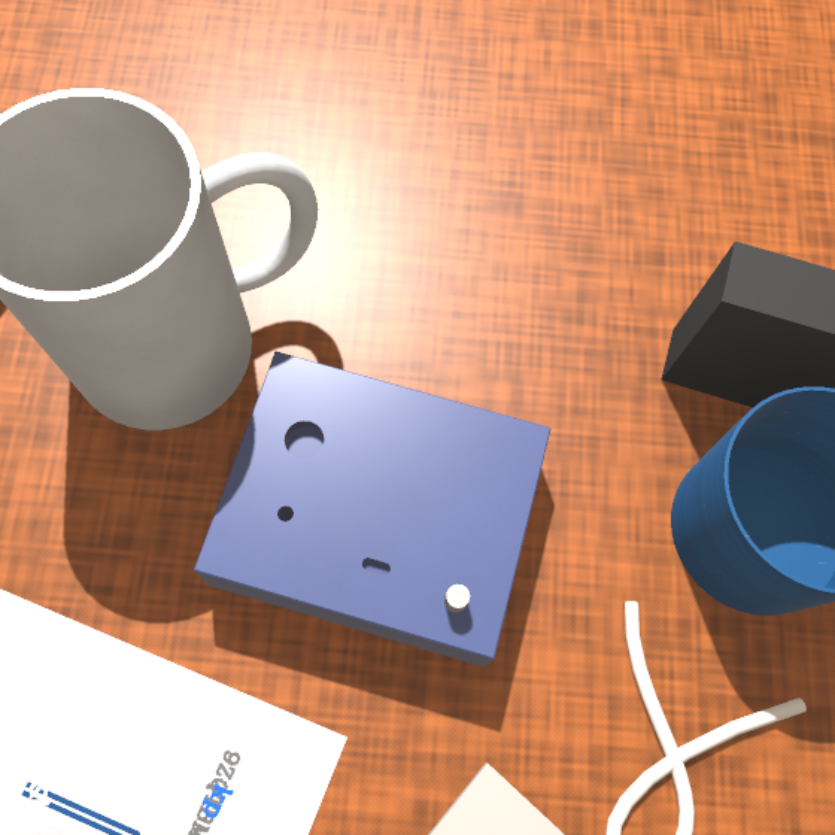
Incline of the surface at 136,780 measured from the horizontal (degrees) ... 0°
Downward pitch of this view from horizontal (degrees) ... 70°
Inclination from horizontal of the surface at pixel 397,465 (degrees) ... 0°
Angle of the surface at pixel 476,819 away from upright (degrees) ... 90°
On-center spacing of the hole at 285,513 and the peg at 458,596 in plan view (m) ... 0.07 m
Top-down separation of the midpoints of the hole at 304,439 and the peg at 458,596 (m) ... 0.08 m
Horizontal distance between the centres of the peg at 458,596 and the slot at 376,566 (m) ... 0.03 m
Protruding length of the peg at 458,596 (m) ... 0.01 m
